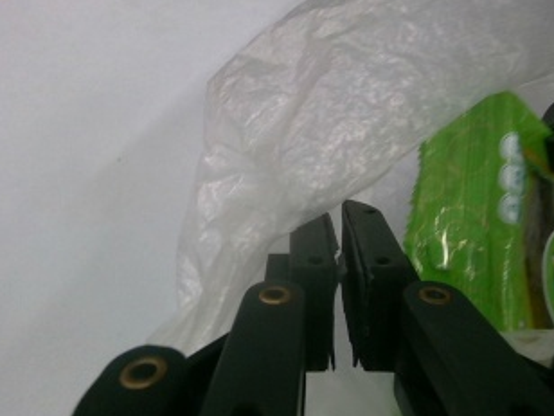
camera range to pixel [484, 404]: 1.8 in
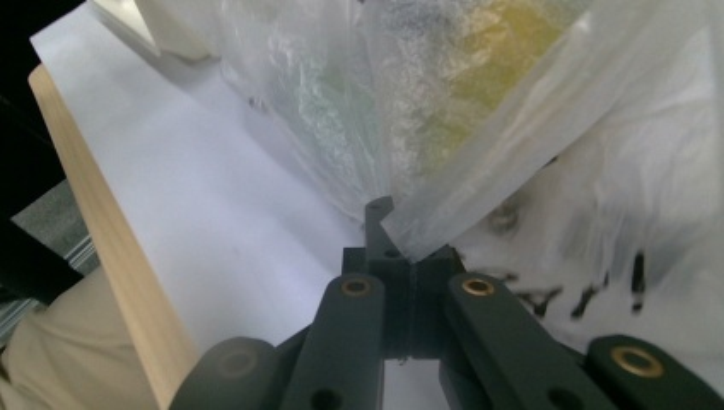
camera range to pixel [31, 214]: 57.9 in
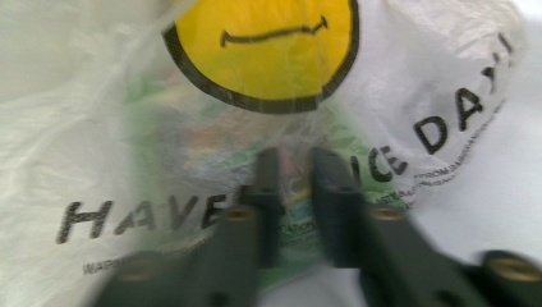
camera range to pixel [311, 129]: 5.2 in
